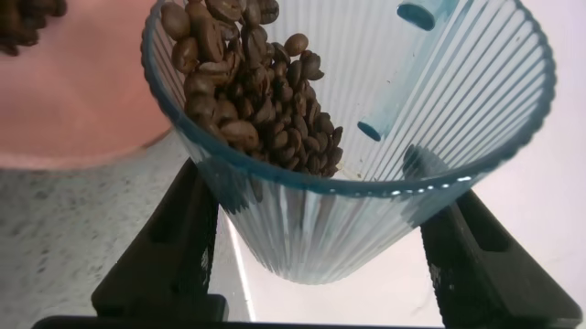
- Estimate depth: the spot at pixel (244, 284).
- 442 millimeters
- distance camera the spot at pixel (112, 92)
- 114 millimeters
- Which is further off, the spot at pixel (298, 302) or the spot at pixel (133, 56)?
- the spot at pixel (298, 302)
- Is the spot at pixel (79, 47) or the spot at pixel (407, 308) the nearer one?
- the spot at pixel (79, 47)
- What distance separates the spot at pixel (79, 47) from the spot at pixel (244, 284)?
- 392 millimeters
- Judging from the image, how far is the spot at pixel (133, 56) from the spot at pixel (112, 92)?
- 21 millimeters
